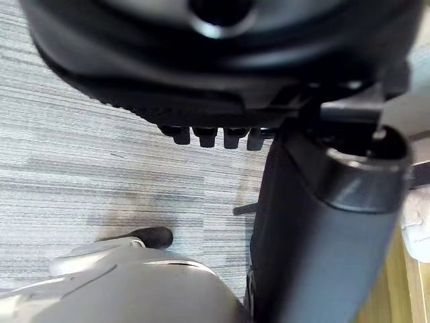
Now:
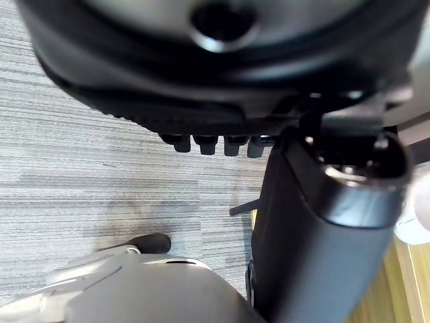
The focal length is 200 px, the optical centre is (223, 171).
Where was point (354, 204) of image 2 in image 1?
moved
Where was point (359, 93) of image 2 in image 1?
moved
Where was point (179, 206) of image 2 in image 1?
[184, 202]
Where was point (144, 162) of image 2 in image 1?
[151, 155]
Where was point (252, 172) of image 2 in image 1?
[258, 172]
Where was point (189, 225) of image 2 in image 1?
[192, 221]
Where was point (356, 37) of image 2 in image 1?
on the gripper
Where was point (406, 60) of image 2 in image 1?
on the gripper
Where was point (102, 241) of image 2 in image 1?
[105, 230]
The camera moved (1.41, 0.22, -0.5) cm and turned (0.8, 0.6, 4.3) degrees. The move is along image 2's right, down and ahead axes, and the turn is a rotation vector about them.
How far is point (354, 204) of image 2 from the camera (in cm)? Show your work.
In image 1: it moved, so can't triangulate
Depth by eye ≈ 4.1 cm
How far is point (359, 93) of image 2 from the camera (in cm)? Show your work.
In image 1: it moved, so can't triangulate
Depth by eye ≈ 4.7 cm
